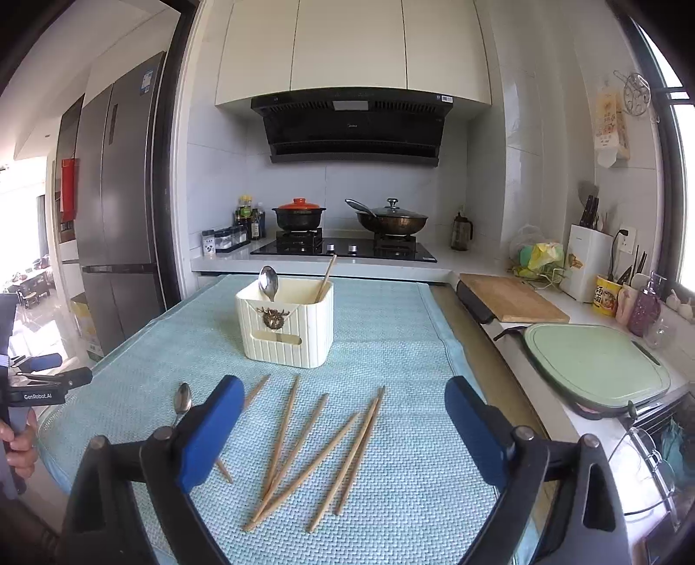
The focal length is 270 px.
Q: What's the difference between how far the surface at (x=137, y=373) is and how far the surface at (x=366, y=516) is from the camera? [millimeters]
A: 187
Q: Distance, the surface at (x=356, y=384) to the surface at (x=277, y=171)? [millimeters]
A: 1355
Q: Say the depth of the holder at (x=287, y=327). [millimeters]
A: 443
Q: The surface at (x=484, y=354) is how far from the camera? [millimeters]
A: 514
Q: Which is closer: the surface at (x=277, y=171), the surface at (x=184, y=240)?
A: surface at (x=184, y=240)
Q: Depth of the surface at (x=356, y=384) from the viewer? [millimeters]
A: 432
